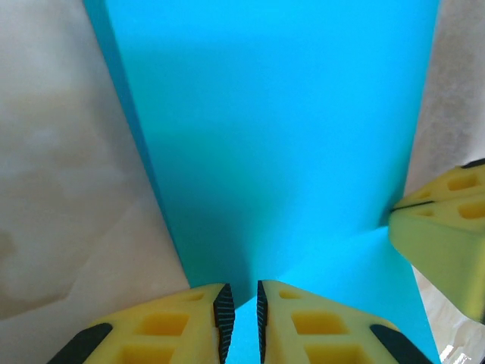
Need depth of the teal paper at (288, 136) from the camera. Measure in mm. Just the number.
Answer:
89
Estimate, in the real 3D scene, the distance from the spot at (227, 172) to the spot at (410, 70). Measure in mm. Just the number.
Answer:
88
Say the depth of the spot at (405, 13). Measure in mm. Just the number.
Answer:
105
